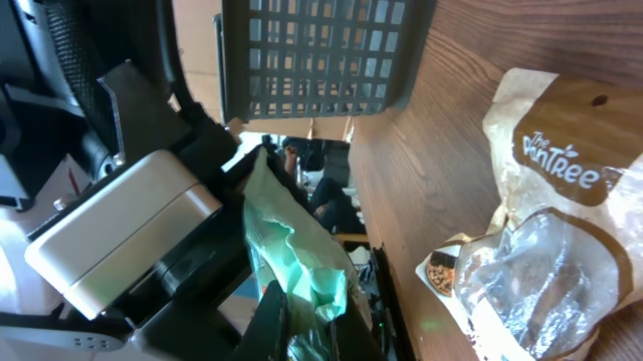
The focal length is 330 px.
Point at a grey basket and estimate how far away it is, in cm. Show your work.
Location: (319, 55)
Opposite edges: (218, 61), (418, 61)
Apparent size = 418 − 218 = 200 px
Physical size ≈ 28.0 cm
Distance = focal length × physical size / apparent size = 330 × 28.0 / 200 = 46.2 cm
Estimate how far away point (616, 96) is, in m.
0.175
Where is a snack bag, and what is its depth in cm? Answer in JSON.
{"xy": [529, 281], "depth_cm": 20.9}
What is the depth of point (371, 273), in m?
0.586
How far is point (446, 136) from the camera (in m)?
0.386
